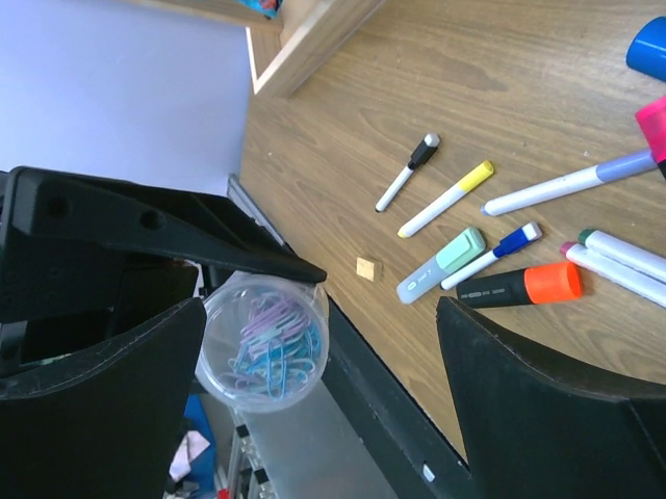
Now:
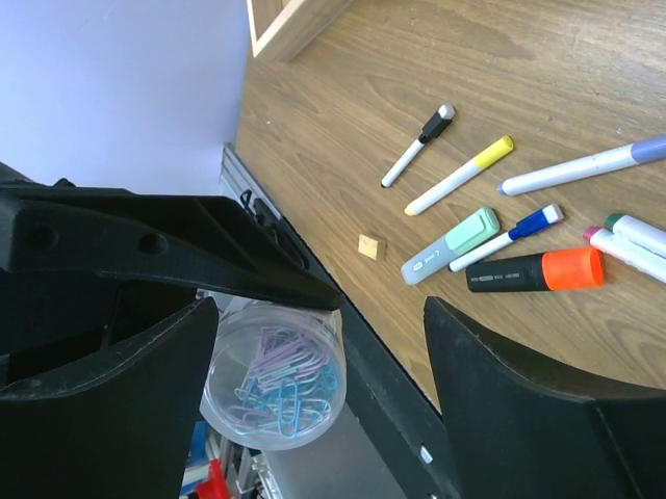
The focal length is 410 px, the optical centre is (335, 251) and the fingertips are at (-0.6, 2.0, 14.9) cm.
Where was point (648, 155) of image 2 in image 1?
[612, 174]
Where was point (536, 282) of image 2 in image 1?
[520, 296]
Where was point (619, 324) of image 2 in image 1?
[599, 334]
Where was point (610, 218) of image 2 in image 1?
[582, 234]
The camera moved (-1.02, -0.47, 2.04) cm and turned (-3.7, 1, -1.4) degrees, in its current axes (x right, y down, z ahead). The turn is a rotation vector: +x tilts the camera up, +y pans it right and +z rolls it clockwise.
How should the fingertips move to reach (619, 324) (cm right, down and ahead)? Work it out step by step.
In image 1: (599, 334)
Lens distortion: small
With the camera's turn undone = (599, 334) rotated by (3.7, -1, 1.4) degrees = (584, 312)
Shift in x = 584 - 619 = -35 px
Pixels from centre = 584 - 335 = 249 px
Depth = (focal length × move right - pixels from centre × move ahead) / shift = (410 × (-1.02) - 249 × 2.04) / (-35) = (-418.2 - 507.96) / (-35) = -926.16 / (-35) = 26.5 cm
Right of the camera ≈ 18.6 cm
Down from the camera ≈ 4.8 cm
Offset = (right, down, depth) - fingertips = (18.6, 4.8, 26.5) - (-0.6, 2.0, 14.9) = (19.2, 2.8, 11.6) cm
Between the fingers? no
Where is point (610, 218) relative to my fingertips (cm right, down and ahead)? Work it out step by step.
In image 1: (582, 234)
Lens distortion: small
With the camera's turn undone = (582, 234) rotated by (3.7, -1, 1.4) degrees = (574, 214)
Shift in x = 574 - 610 = -36 px
Pixels from centre = 574 - 335 = 239 px
Depth = (focal length × move right - pixels from centre × move ahead) / shift = (410 × (-1.02) - 239 × 2.04) / (-36) = (-418.2 - 487.56) / (-36) = -905.76 / (-36) = 25.2 cm
Right of the camera ≈ 17.1 cm
Down from the camera ≈ -2.0 cm
Offset = (right, down, depth) - fingertips = (17.1, -2.0, 25.2) - (-0.6, 2.0, 14.9) = (17.7, -4.0, 10.3) cm
Between the fingers? no
